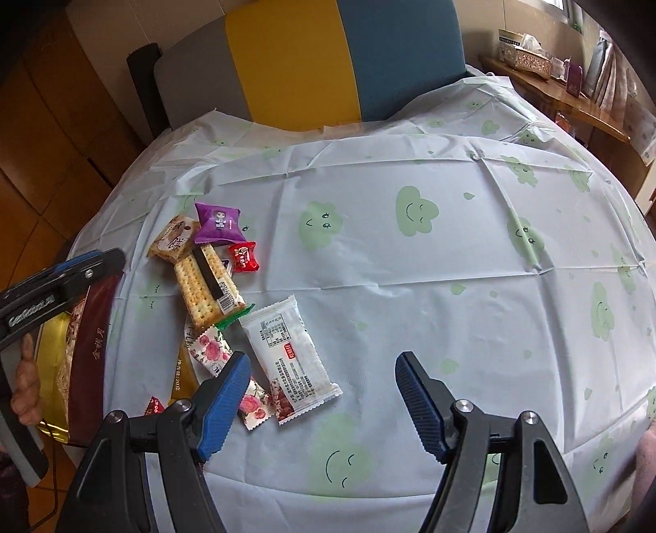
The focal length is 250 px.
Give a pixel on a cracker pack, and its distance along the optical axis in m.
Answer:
(204, 282), 0.208 m

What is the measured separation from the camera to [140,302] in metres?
0.247

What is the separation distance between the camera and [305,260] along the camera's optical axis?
0.229 meters

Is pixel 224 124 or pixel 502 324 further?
pixel 224 124

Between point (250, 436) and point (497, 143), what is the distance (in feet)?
1.506

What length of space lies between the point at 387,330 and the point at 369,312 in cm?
2.0

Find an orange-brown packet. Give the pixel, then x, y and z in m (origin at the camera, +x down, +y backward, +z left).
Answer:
(172, 238), at (-0.057, -0.258, 0.178)

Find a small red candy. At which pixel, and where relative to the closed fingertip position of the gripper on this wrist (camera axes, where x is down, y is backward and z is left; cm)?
(243, 256), offset (-6.5, -10.2, 7.6)

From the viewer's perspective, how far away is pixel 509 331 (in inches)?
6.16

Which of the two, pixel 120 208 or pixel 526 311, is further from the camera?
pixel 120 208

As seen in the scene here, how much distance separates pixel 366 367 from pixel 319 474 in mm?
86

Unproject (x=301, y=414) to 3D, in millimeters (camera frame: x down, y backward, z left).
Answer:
(92, -163, 15)

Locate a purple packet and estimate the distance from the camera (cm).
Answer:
[219, 223], 23.7 cm

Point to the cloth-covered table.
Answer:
(410, 287)

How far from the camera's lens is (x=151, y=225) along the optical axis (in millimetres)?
311

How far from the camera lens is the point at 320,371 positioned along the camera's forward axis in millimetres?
168

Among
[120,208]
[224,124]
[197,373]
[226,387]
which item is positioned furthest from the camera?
[224,124]

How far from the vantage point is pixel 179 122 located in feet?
2.364

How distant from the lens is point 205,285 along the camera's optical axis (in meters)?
0.207

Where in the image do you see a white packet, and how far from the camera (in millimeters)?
(291,356), 177 millimeters

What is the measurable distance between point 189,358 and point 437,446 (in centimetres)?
19.9

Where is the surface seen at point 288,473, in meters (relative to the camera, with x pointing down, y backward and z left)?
(0.133, -0.142, 0.024)

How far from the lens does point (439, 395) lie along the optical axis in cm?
7.5
